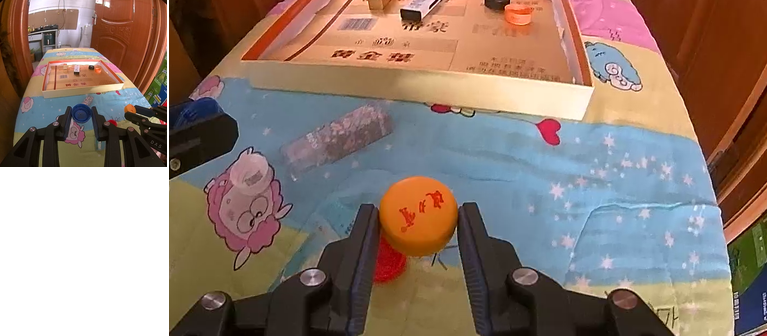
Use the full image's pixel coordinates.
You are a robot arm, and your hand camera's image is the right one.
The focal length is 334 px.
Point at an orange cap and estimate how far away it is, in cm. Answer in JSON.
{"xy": [417, 221], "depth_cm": 11.6}
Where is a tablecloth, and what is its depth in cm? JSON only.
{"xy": [614, 183], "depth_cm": 19.7}
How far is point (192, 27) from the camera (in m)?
0.32
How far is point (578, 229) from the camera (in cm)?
17.8
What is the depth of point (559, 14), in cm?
33.3
